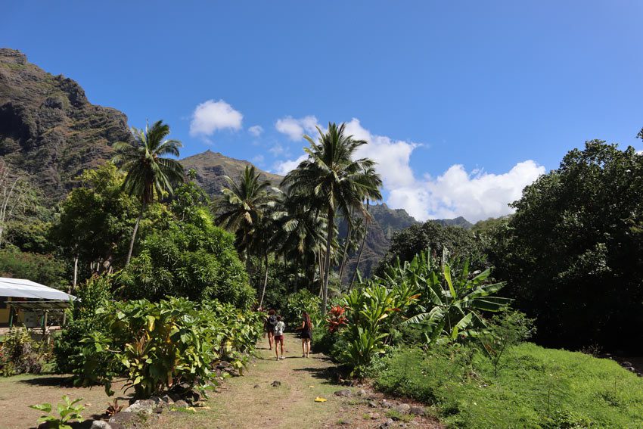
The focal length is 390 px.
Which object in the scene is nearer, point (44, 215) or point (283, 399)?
point (283, 399)

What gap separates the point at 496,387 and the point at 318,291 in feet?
109

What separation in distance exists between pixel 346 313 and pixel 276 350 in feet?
8.93

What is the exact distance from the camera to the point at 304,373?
10.1 meters

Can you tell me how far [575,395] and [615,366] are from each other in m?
6.91

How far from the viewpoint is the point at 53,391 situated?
7.77 meters

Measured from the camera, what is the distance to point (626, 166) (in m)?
19.0

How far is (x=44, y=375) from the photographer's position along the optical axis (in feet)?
31.2

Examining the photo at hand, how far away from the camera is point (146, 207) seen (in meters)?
30.1

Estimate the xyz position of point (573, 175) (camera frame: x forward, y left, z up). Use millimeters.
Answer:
(20078, -12820, 2005)

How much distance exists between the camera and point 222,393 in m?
7.48

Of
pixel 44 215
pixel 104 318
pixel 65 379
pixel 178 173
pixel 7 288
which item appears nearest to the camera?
pixel 104 318

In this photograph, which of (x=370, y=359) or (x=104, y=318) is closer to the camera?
(x=104, y=318)

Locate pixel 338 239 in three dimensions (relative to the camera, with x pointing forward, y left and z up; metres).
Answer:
(52.81, -2.28, -3.35)

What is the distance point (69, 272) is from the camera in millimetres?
38125

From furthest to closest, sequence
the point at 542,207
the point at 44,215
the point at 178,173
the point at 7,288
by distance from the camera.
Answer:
1. the point at 44,215
2. the point at 178,173
3. the point at 542,207
4. the point at 7,288

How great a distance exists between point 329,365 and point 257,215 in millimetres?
19562

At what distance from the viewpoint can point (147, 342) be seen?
5.73m

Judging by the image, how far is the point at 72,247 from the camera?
30.2 m

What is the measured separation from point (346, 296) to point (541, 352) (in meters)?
6.88

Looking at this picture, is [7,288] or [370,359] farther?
[7,288]

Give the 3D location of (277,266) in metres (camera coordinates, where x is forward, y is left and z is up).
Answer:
(45.19, 5.08, -5.99)

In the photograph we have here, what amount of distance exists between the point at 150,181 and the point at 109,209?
6170 mm
